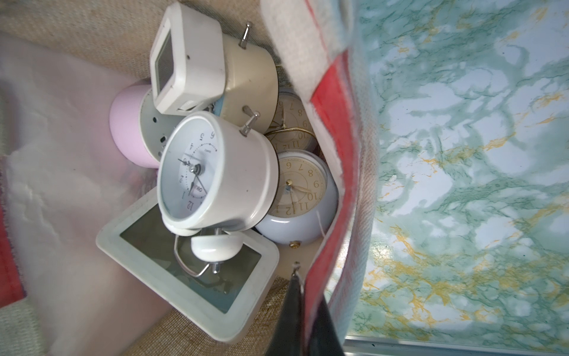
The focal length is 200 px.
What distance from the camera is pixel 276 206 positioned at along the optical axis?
0.171m

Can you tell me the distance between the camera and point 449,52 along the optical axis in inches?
9.94

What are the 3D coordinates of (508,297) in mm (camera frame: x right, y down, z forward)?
(285, 150, 261)

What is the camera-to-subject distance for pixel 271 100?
0.585 ft

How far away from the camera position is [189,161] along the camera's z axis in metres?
0.150

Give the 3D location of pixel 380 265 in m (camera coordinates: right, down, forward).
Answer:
(0.130, 0.123, 0.290)

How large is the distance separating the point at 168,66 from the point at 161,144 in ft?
0.239

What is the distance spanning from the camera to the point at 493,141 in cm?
24.9

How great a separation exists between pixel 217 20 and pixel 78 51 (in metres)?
0.103

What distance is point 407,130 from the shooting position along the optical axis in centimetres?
26.9

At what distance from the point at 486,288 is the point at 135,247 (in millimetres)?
407

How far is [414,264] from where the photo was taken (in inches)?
11.04

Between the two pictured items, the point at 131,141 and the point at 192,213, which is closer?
the point at 192,213

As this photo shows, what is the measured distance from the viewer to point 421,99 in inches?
10.34

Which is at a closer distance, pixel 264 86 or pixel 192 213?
pixel 192 213

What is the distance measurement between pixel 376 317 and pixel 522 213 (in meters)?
0.231

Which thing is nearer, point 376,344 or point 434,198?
point 434,198

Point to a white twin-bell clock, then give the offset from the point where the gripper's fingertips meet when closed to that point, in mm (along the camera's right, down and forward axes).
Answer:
(215,173), offset (-47, -52, 26)
